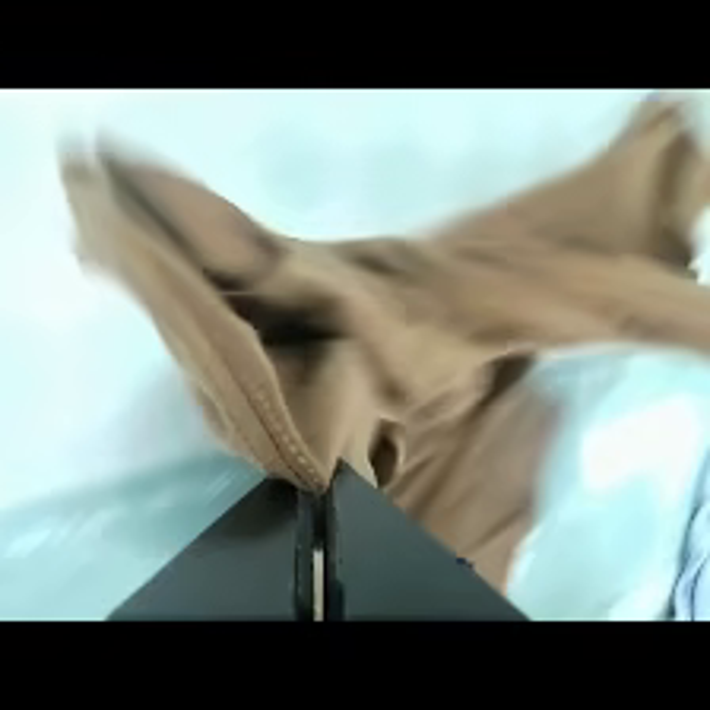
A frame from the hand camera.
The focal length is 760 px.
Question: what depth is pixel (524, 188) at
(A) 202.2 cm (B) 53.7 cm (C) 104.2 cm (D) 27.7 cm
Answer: (B) 53.7 cm

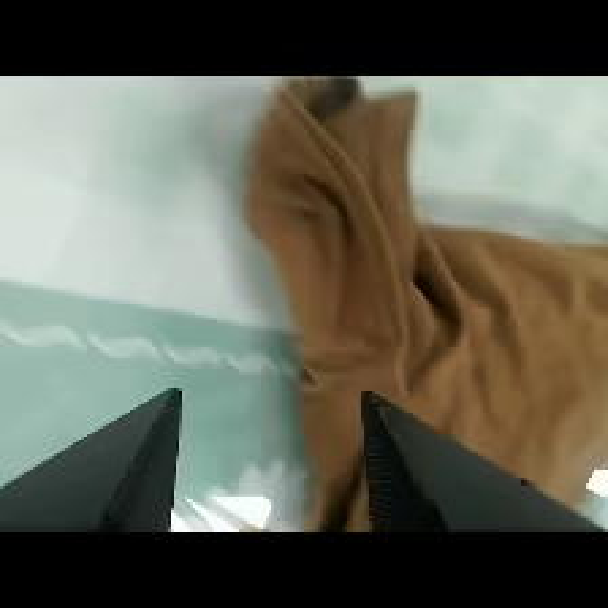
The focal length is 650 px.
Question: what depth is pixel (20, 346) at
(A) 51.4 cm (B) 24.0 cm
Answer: (B) 24.0 cm

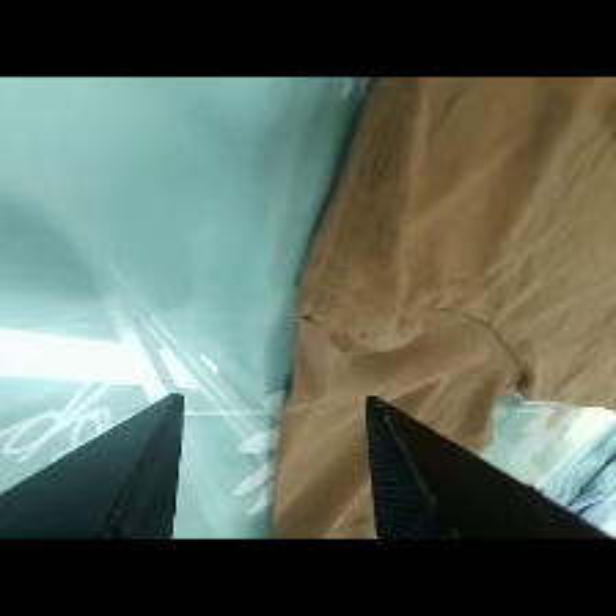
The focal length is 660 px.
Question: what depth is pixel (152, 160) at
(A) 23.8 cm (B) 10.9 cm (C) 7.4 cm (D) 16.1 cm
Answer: (D) 16.1 cm

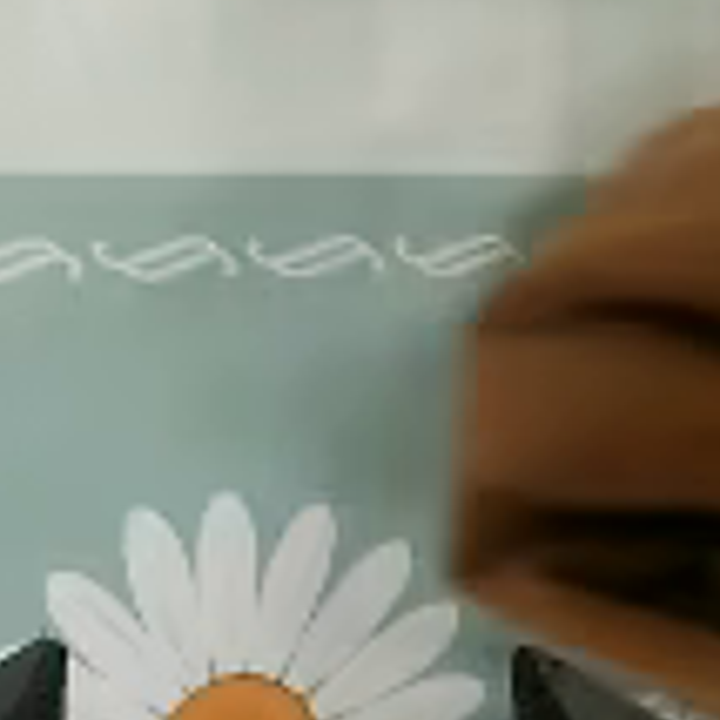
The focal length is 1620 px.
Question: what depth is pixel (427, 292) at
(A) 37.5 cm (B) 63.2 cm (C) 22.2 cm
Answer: (A) 37.5 cm

